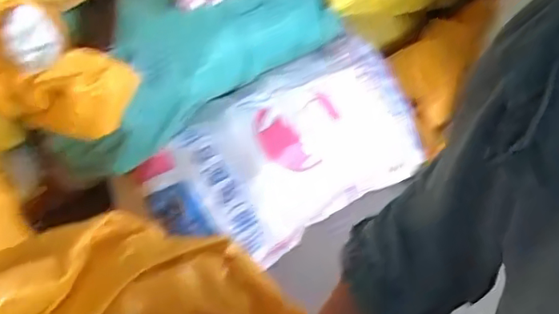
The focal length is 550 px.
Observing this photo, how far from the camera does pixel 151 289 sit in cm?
56.8

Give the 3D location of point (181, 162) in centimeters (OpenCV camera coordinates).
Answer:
(-19.1, 1.0, 107.2)

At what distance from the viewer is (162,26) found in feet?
3.266

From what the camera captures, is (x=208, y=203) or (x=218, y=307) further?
(x=208, y=203)

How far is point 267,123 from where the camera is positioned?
3.716 ft

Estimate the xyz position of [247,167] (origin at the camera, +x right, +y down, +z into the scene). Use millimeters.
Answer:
(-63, 20, 1097)

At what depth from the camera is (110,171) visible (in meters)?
1.047

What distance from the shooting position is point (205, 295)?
577 millimetres

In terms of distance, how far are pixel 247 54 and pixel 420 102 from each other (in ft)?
1.661

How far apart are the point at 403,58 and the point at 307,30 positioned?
0.329 meters

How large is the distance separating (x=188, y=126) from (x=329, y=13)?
437 millimetres

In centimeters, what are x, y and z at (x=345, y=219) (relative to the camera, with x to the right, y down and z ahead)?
(16.2, 15.2, 134.9)

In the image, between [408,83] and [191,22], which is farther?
[408,83]

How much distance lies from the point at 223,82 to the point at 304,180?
270mm

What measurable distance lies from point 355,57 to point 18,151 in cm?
75.6

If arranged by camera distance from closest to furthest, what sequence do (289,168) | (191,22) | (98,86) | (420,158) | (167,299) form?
(167,299) → (98,86) → (191,22) → (289,168) → (420,158)

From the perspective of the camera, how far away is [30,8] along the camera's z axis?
87.6 centimetres

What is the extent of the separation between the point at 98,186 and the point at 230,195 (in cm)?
27.3

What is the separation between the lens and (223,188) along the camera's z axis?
3.498ft

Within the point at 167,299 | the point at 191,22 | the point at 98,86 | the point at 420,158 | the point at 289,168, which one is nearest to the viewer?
the point at 167,299

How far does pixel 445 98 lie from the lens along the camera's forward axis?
4.689 ft

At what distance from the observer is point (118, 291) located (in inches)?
22.24

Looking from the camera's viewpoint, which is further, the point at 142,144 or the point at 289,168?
the point at 289,168
